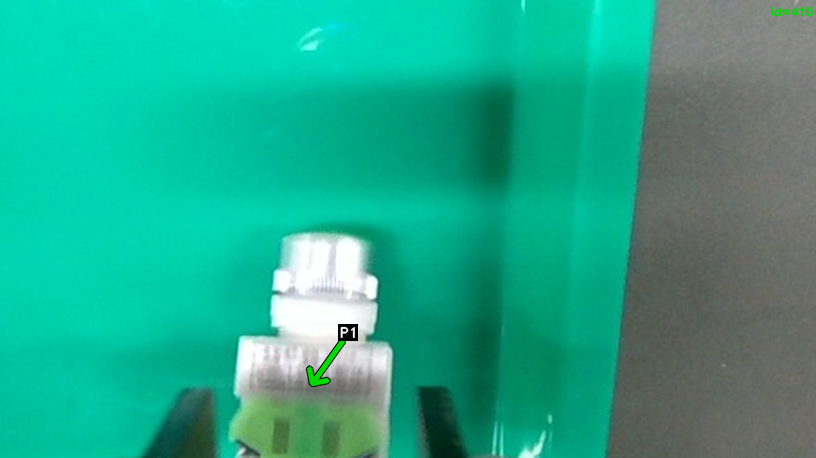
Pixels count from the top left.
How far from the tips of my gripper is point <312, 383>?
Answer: ~2.0 cm.
